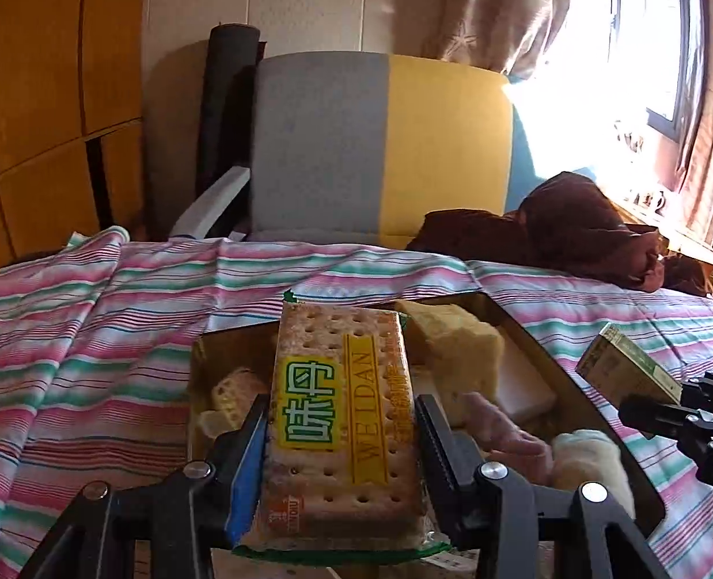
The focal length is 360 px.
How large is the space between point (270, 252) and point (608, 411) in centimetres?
45.4

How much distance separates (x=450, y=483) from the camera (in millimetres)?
74

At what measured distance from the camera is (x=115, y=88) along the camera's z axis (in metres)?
0.821

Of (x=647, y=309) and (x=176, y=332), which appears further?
(x=647, y=309)

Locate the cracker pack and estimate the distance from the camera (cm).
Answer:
(342, 418), 10.2 cm

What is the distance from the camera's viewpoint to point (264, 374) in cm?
28.5

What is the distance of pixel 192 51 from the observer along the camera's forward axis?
0.956m

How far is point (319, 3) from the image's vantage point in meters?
0.909

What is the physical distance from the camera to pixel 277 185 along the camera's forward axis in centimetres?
95.7

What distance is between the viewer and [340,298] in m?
0.395

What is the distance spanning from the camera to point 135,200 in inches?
42.05

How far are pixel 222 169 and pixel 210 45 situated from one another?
1.448 feet

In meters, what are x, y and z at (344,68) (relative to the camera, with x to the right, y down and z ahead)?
(-0.028, -0.629, 0.865)

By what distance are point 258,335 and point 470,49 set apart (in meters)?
1.174

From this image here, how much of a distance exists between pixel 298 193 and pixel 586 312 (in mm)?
789

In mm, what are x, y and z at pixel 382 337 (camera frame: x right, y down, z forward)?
(10, 18, 133)

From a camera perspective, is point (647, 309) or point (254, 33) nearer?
point (647, 309)

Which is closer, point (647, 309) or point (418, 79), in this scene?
point (647, 309)
